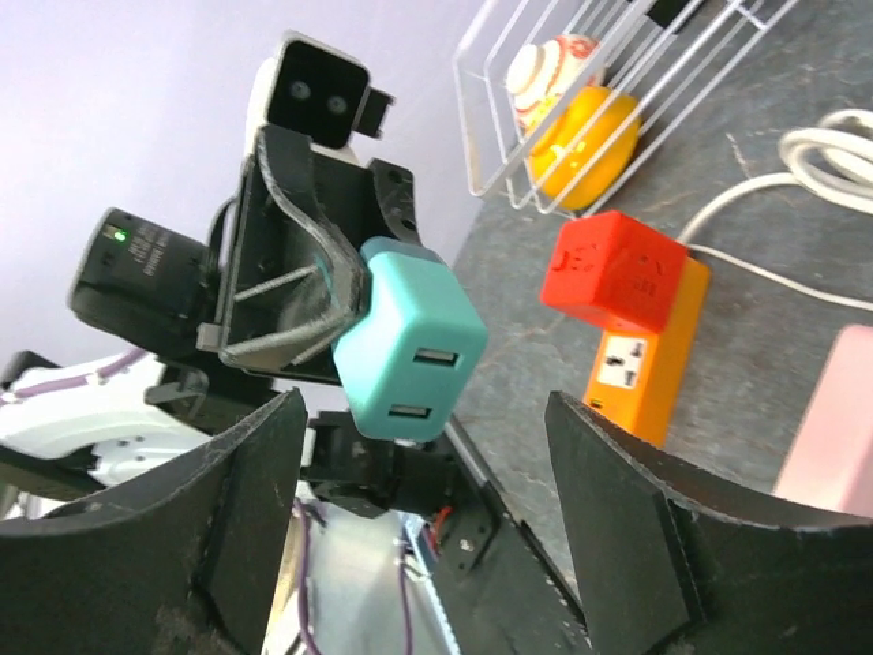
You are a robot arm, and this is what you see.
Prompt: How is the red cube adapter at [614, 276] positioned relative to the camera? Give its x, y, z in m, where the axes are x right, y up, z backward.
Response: 0.106, 0.031, -0.314

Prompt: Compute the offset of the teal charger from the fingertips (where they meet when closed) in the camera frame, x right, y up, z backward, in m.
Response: -0.005, 0.013, 0.017

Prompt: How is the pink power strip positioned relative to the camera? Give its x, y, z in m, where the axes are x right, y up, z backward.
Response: 0.156, -0.058, -0.210

